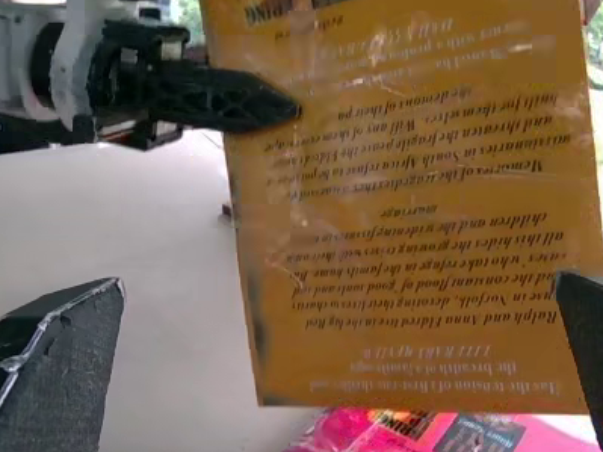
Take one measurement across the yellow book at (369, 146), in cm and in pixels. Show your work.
True size ≈ 14.0 cm
Edge pixels: (228, 160), (589, 126)
Size in pixels = √((589 - 228)² + (160 - 126)²) = 363 px
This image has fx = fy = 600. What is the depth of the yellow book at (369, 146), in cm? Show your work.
Depth = focal length · true size / size in pixels = 600 · 14.0 / 363 = 23.1 cm
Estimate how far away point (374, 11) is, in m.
0.224
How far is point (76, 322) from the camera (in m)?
0.082
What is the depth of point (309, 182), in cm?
24.8
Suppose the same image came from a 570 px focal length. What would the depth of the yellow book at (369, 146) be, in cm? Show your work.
Depth = focal length · true size / size in pixels = 570 · 14.0 / 363 = 22.0 cm
